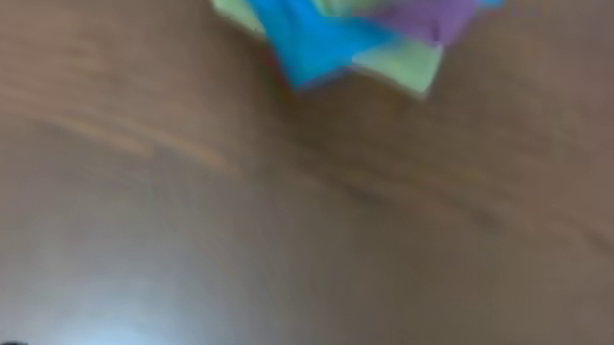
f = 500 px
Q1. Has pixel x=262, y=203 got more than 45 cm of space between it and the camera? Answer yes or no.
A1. No.

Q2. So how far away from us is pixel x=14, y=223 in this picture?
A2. 29.2 cm.

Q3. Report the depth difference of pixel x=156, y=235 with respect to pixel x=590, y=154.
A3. -6.0 cm.

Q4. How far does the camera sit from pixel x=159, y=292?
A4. 30.1 cm.

